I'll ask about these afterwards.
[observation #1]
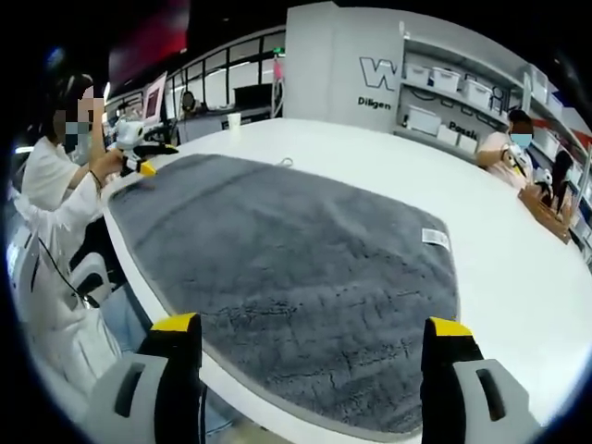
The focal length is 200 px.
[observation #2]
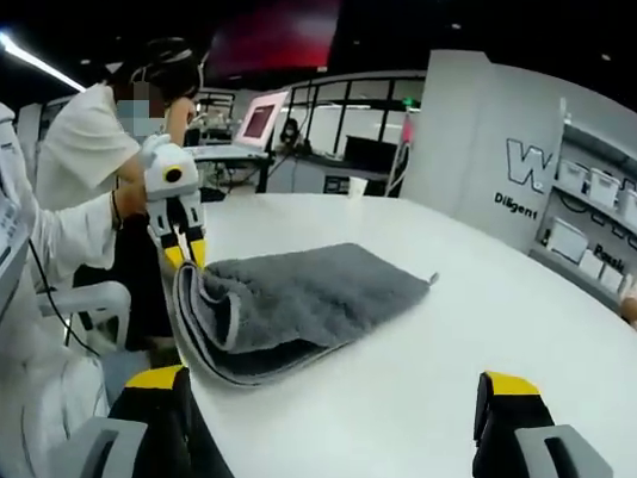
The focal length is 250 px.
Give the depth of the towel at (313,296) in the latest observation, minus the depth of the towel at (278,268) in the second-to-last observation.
0.112 m
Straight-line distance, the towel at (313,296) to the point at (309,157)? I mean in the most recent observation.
About 2.712 m
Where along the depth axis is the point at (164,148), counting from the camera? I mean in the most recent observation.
About 0.276 m
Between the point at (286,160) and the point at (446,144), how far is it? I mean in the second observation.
About 1.817 m
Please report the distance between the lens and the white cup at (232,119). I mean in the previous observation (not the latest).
About 0.827 m
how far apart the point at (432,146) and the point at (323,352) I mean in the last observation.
About 2.901 m
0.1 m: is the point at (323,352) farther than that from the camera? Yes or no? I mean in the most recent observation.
Yes
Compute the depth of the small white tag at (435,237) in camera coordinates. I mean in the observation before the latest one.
About 0.238 m
